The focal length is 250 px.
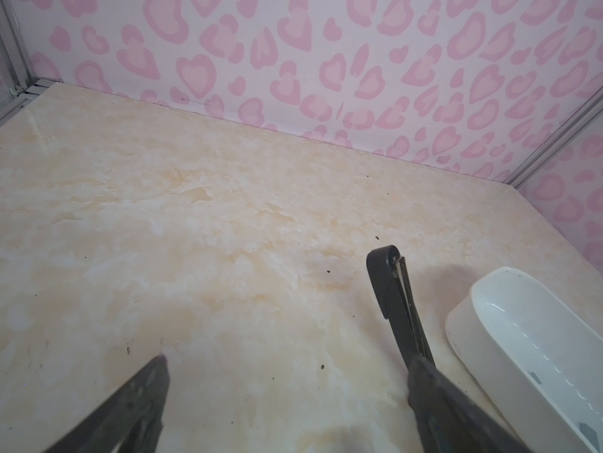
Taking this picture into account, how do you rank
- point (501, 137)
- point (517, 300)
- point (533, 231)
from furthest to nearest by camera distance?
point (501, 137), point (533, 231), point (517, 300)

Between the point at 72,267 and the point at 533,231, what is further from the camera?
the point at 533,231

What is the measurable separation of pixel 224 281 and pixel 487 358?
29.8cm

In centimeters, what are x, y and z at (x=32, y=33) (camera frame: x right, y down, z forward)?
(-45.1, -30.3, 39.4)

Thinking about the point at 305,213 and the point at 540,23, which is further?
the point at 540,23

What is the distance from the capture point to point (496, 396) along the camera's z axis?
0.289m

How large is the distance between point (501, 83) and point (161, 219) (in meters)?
0.744

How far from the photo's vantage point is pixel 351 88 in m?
0.547

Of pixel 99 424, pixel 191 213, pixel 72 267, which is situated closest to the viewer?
pixel 99 424

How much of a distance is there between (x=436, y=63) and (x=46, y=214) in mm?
697

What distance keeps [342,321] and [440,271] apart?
213 mm

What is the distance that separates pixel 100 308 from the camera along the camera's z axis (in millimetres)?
225

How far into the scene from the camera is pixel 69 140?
34.0 cm

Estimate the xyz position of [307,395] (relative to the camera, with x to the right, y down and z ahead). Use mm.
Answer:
(5, 149, 240)

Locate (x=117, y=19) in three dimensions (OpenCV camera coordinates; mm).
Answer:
(-309, -324, 402)

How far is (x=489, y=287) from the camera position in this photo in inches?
15.34

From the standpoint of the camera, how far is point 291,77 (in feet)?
1.677

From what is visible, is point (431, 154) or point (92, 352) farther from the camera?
point (431, 154)

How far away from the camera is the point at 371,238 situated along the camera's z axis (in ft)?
1.374

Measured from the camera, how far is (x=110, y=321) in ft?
0.727

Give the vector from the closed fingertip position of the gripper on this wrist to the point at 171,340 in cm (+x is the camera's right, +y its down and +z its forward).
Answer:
(-11.5, 4.9, 13.5)

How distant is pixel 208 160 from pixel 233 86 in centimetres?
18.7

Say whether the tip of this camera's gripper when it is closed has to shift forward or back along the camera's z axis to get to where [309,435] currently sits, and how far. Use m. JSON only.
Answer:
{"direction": "forward", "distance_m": 0.126}

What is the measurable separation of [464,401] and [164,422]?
218 millimetres

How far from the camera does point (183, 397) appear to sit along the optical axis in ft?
0.675

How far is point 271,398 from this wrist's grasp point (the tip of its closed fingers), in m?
0.165

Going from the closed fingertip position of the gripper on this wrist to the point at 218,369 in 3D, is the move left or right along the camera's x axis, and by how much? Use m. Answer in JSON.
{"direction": "left", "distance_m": 0.070}
